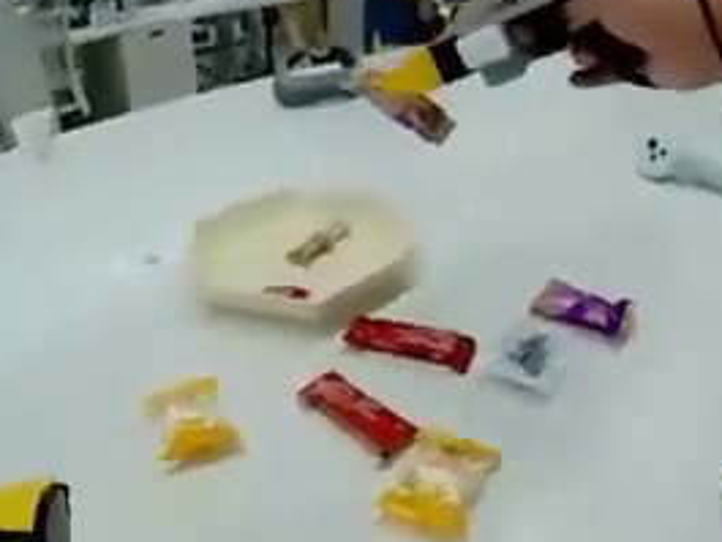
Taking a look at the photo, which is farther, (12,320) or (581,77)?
(12,320)

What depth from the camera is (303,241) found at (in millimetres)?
571

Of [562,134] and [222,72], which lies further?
[222,72]

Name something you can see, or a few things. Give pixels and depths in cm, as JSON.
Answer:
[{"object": "table", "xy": [44, 333], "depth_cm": 45.7}, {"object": "container", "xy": [295, 262], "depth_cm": 53.4}, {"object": "loose snack packets", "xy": [363, 412], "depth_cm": 36.0}]

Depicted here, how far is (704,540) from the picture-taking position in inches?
10.23

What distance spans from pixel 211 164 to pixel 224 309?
352mm

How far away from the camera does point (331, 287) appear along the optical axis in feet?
1.652

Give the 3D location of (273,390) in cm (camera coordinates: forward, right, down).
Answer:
(39.9, -6.1, 8.5)

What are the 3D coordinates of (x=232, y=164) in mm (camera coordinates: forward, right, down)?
(773, -177, -144)

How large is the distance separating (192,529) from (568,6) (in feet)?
1.205

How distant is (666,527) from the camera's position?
10.76 inches

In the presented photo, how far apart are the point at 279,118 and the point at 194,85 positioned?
2.196m

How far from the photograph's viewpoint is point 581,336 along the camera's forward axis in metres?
0.428

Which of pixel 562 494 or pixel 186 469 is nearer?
pixel 562 494

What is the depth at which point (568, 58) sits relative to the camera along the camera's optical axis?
1.332m

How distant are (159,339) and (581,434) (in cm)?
32.7

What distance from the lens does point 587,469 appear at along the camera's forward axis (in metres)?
0.320

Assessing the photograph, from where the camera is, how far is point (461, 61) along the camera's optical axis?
32.8 cm
